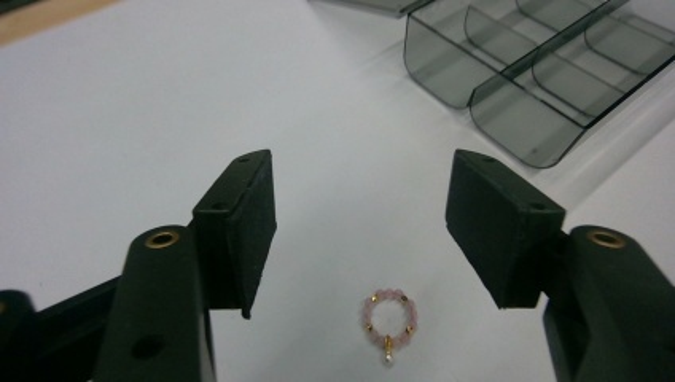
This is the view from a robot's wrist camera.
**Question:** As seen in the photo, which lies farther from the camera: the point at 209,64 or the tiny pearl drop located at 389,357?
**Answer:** The point at 209,64 is further.

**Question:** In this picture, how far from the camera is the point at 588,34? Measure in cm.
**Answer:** It's 25.3 centimetres away.

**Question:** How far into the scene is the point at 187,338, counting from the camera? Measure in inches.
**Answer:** The depth is 2.0 inches.

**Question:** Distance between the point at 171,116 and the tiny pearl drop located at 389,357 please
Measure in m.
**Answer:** Roughly 0.212 metres in a straight line.

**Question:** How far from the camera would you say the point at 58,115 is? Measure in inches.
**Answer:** I'd say 10.0 inches.

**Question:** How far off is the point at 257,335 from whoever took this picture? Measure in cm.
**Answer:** The camera is 16.6 centimetres from the point at 257,335.

